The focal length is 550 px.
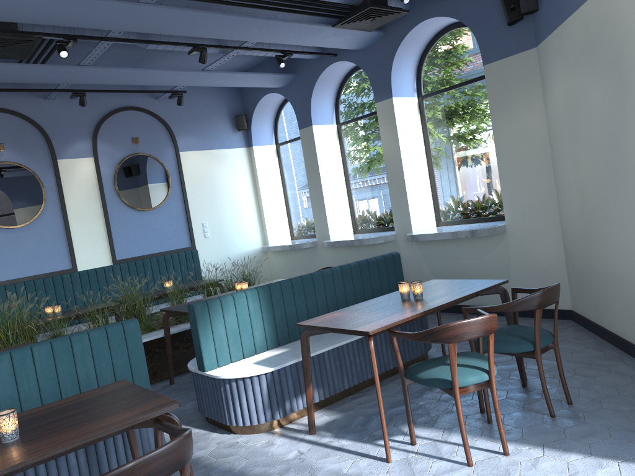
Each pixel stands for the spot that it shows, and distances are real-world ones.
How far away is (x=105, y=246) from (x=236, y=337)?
4.38m

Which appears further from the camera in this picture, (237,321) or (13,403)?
(237,321)

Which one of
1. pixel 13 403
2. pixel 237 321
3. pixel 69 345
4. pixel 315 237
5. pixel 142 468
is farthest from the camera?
pixel 315 237

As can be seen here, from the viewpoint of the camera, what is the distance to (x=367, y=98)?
7.75 m

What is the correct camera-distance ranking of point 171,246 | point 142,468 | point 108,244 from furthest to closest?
point 171,246, point 108,244, point 142,468

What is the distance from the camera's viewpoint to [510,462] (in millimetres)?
2908

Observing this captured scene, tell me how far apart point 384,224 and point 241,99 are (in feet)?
11.2

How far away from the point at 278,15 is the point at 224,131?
268 cm

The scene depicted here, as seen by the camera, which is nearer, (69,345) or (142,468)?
(142,468)

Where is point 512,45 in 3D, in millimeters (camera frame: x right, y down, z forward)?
(1938, -1913, 5464)

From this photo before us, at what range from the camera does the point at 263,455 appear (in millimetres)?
3470

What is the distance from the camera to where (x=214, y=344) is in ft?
13.1

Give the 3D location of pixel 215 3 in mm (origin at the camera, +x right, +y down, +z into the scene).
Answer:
(-1073, -2468, 5783)

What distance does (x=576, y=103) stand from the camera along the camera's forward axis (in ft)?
14.9

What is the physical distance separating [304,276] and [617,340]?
2.56 metres

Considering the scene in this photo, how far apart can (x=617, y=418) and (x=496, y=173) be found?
3.66m

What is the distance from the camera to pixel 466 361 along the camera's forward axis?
3.16 m

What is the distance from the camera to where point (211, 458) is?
3547 millimetres

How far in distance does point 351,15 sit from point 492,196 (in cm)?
261

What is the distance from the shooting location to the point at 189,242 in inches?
336

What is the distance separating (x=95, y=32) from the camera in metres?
5.67

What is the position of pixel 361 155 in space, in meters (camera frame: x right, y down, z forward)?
(0.65, -1.20, 8.01)

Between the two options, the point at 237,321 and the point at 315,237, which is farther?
the point at 315,237
